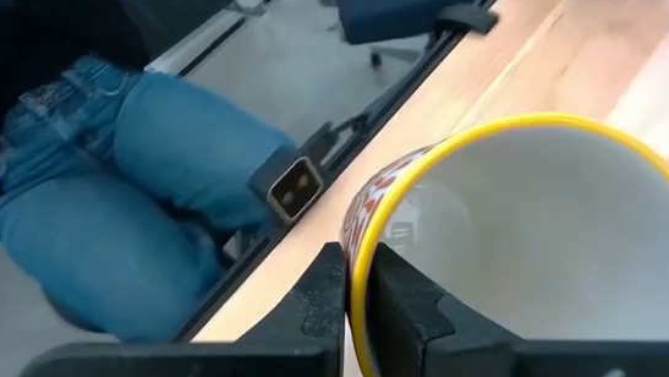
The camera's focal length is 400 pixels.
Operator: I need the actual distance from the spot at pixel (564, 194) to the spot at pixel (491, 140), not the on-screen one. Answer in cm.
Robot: I get 2.8 centimetres.
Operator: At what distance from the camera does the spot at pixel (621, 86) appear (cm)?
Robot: 30.1 centimetres.
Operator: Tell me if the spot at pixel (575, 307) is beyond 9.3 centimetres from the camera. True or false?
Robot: True.
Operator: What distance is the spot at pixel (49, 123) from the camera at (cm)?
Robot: It's about 53.4 centimetres away.
